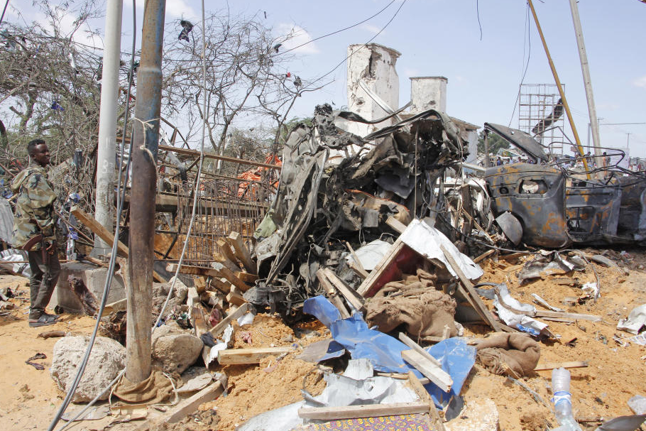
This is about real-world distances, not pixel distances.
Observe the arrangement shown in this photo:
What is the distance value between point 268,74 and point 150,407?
11611mm

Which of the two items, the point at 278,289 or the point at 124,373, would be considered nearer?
the point at 124,373

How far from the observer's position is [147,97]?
3.21 m

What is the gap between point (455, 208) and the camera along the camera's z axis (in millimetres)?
9224

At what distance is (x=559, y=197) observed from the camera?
27.0ft

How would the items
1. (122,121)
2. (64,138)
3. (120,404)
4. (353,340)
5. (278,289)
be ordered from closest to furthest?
(120,404), (353,340), (278,289), (64,138), (122,121)

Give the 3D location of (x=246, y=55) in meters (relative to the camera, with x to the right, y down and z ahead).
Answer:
(-2.37, -4.96, 13.13)

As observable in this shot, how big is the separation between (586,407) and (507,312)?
1639mm

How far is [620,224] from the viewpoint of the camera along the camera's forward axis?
26.4 ft

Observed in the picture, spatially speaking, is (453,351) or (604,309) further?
(604,309)

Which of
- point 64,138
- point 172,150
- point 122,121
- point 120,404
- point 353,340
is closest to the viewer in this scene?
point 120,404

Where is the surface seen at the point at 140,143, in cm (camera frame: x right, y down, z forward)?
(-139, -55, 321)

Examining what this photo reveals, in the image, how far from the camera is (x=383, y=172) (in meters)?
6.97

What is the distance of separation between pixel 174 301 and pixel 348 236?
2.64 metres

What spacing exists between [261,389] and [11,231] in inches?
283

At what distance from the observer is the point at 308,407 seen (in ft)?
10.5

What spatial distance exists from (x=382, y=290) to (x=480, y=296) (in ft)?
6.10

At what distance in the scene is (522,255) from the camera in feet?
28.3

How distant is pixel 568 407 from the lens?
3623 mm

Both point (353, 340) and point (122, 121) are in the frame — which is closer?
point (353, 340)

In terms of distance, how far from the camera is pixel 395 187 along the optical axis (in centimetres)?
698

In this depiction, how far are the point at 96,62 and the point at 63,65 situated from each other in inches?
31.9

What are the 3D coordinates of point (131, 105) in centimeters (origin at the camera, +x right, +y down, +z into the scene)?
(-455, -262, 1004)
